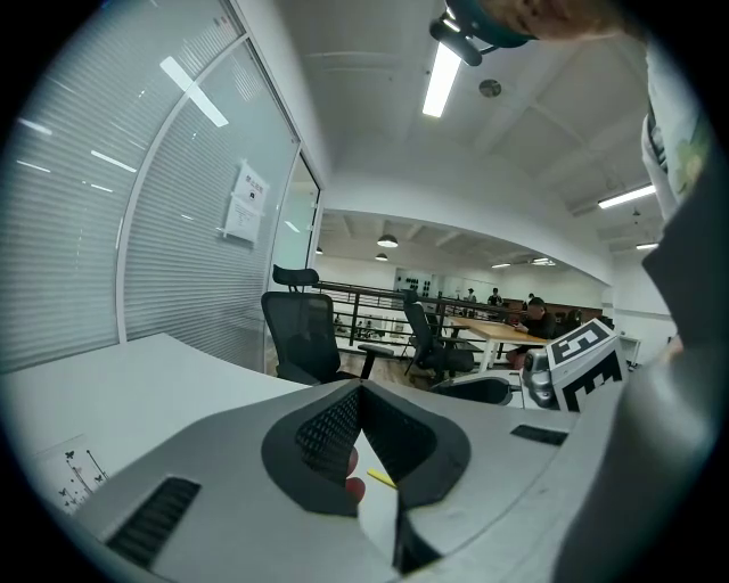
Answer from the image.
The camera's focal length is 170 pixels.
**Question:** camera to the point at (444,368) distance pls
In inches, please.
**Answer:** approx. 62.4in

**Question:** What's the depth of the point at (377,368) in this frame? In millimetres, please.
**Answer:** approx. 2210mm

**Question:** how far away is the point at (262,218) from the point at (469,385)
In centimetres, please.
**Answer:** approx. 149.2cm

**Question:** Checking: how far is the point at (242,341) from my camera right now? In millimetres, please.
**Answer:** approx. 1103mm

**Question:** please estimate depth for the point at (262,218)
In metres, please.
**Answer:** approx. 1.143m

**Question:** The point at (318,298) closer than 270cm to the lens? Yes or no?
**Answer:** yes

